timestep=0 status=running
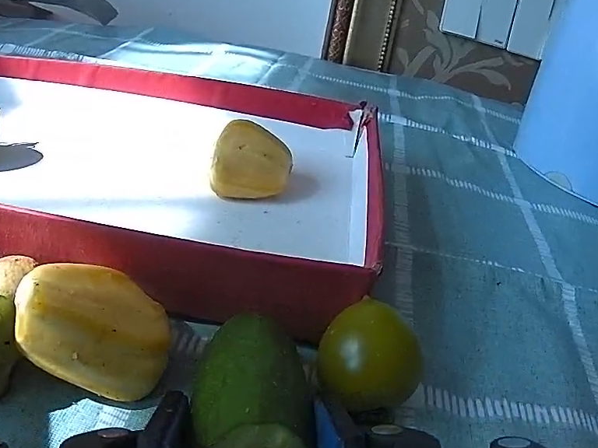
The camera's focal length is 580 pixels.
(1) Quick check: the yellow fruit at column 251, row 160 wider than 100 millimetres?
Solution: no
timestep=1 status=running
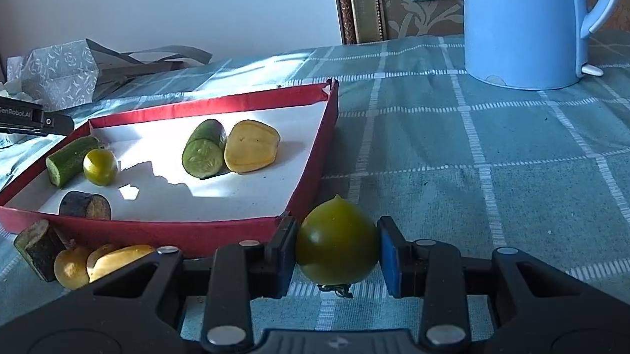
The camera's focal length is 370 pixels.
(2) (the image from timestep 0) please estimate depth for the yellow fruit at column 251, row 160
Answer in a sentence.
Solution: The depth is 288 millimetres.
